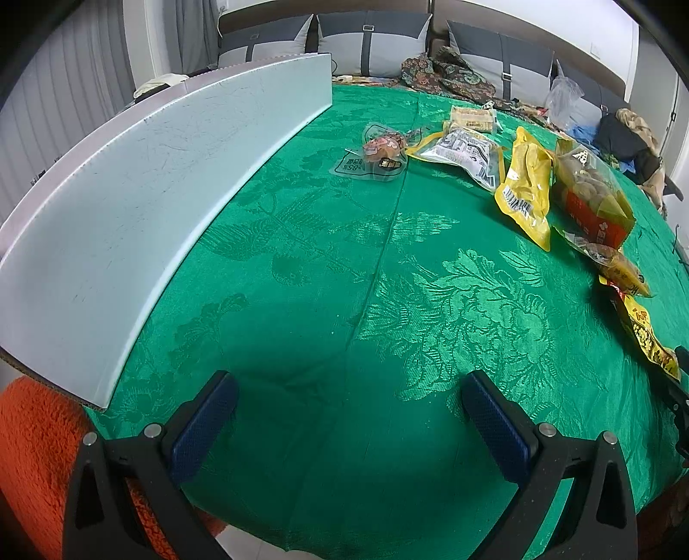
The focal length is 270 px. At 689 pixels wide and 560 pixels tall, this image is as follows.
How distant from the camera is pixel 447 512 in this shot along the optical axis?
0.078m

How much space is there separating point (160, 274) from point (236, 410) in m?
0.102

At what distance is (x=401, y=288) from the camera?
0.144 meters

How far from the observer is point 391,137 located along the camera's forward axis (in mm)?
211

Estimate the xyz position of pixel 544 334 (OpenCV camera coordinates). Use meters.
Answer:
(0.116, 0.023, 0.124)

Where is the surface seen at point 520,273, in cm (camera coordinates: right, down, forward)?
(11.6, -1.5, 15.1)

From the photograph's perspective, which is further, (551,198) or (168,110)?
(551,198)

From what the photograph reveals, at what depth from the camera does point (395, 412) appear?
10.7cm

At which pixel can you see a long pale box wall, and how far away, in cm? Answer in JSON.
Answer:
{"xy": [142, 185], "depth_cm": 10.6}

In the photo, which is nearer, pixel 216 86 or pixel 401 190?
pixel 216 86

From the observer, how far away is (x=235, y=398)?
106 mm

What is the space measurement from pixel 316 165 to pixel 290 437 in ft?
0.726

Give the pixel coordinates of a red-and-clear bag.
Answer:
(590, 194)

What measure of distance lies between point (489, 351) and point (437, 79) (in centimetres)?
118.8

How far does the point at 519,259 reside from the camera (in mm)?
158

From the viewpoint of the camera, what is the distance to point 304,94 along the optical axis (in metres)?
0.255

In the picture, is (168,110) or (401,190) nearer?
(168,110)

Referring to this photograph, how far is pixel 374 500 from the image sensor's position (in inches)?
3.33

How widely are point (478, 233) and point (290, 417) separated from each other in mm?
167
